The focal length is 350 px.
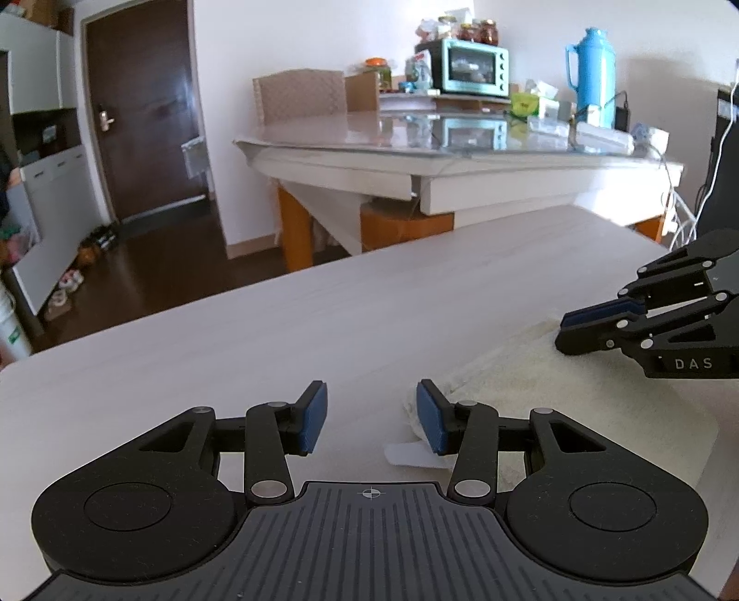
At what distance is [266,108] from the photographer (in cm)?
131.5

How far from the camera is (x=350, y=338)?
0.238 m

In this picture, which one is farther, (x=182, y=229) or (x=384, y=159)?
(x=182, y=229)

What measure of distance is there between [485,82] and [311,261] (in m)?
1.439

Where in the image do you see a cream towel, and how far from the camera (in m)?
[578, 393], 0.171 m

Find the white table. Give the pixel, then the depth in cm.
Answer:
[324,315], 26.2 cm

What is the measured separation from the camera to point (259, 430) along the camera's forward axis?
3.51 inches

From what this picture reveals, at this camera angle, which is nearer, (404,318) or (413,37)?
(404,318)

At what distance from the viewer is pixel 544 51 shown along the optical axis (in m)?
1.250

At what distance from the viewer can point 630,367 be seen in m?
0.182

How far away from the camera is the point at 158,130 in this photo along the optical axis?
240.5cm

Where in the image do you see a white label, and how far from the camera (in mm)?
(407,453), 160 mm

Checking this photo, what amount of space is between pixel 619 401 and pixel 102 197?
356.8cm

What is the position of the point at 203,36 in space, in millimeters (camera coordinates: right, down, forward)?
(-800, -1297, 1135)

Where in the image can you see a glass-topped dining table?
[462, 148]

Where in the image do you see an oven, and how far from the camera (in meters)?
[471, 72], 1.494 meters

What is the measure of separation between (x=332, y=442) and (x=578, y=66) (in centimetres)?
115.1

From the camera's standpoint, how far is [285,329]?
0.817ft

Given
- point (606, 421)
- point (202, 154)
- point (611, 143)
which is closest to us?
point (606, 421)

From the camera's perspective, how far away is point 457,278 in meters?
0.299

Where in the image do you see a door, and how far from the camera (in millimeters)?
(143, 120), 2299 millimeters

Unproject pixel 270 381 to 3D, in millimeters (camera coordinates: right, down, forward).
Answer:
(-62, 47, 206)

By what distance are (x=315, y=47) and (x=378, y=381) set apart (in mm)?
1818
